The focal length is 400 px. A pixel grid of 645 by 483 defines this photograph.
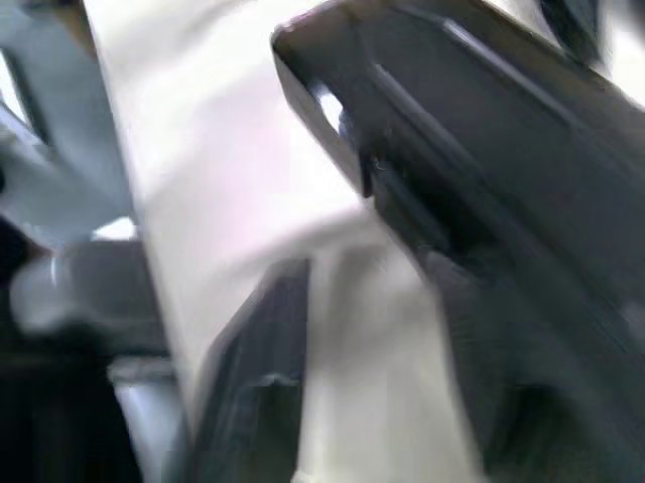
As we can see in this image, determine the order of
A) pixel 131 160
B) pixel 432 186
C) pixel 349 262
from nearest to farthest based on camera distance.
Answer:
pixel 432 186
pixel 349 262
pixel 131 160

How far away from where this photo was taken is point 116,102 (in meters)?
0.18

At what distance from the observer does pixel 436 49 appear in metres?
0.11

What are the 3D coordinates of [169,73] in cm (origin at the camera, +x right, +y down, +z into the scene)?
(-6.8, -7.7, 18.1)

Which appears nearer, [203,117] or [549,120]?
[549,120]

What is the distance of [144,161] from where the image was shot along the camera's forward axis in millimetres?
160

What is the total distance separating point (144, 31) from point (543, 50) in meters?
0.18

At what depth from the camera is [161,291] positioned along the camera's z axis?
134mm

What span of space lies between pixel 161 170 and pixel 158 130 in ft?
0.07

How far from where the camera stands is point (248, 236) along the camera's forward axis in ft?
0.45

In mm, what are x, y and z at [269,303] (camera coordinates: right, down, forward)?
(-9, 12, 76)

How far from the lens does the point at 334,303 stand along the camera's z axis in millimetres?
119

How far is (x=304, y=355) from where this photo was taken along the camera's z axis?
65 millimetres

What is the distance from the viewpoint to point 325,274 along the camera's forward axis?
0.409 feet

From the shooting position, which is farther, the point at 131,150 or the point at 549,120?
the point at 131,150

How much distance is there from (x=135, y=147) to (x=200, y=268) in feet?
0.22

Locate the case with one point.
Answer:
(484,150)

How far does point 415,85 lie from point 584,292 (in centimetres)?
6.6
